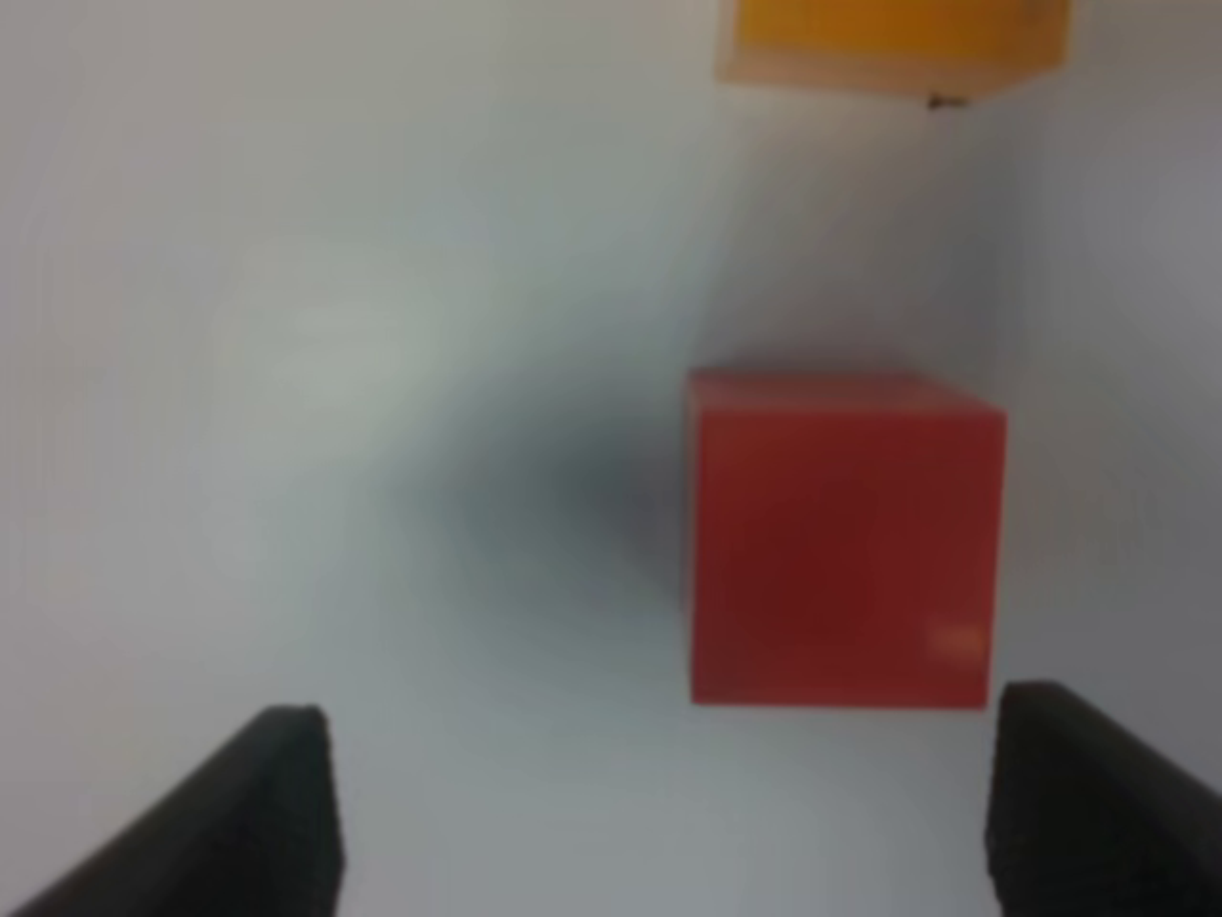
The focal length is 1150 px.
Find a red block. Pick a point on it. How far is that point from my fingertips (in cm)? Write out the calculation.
Where the fingertips would meet: pixel (651, 761), depth ≈ 12.0 cm
Red block: pixel (844, 541), depth ≈ 14.2 cm
Forward = object depth - fingertip depth = 14.2 - 12.0 = 2.2 cm
Right of the fingertips ≈ 2.5 cm
Down from the fingertips ≈ -2.1 cm
Total distance = √(forward² + right² + down²) = √(2.2² + 2.5² + (-2.1)²) = 3.9 cm
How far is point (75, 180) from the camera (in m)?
0.177
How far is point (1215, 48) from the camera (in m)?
0.171
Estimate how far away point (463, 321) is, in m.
0.179
